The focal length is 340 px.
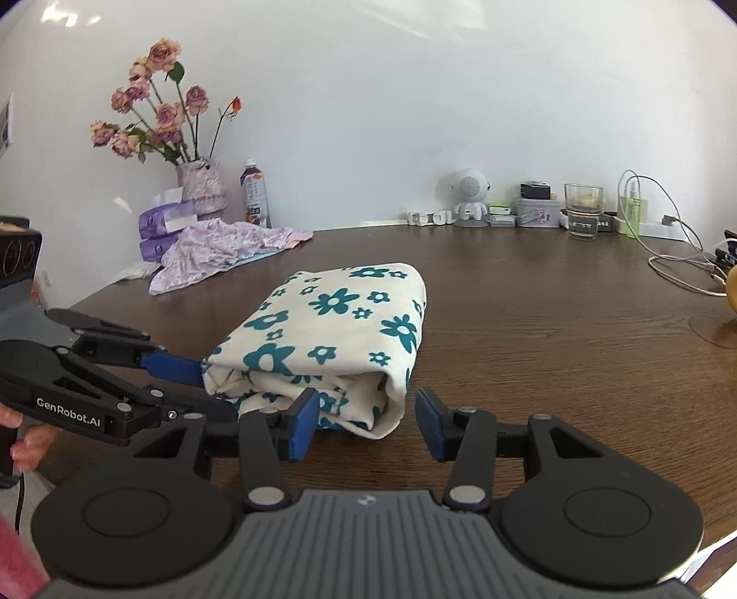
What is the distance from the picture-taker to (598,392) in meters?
0.195

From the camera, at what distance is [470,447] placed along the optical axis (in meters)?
0.074

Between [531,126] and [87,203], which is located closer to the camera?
[531,126]

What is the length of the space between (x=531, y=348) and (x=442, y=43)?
770 millimetres

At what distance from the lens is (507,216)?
0.710 meters

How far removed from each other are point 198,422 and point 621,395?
24.8cm

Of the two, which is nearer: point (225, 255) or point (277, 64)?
point (225, 255)

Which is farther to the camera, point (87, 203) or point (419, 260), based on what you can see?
point (87, 203)

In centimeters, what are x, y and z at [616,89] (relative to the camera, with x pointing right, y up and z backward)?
(63.7, 57.1, -56.7)

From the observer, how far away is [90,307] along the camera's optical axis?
51.4cm

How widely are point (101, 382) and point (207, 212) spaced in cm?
77.8

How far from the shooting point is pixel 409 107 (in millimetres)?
712

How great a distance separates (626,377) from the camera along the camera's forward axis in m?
0.202

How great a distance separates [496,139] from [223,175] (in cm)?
72.4

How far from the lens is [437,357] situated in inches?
10.47

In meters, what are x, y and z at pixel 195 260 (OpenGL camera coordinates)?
(-0.316, 0.095, -0.570)

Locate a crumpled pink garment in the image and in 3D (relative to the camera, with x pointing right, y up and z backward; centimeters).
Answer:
(221, 249), at (-28.2, 12.0, -61.3)

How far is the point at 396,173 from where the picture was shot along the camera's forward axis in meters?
0.787
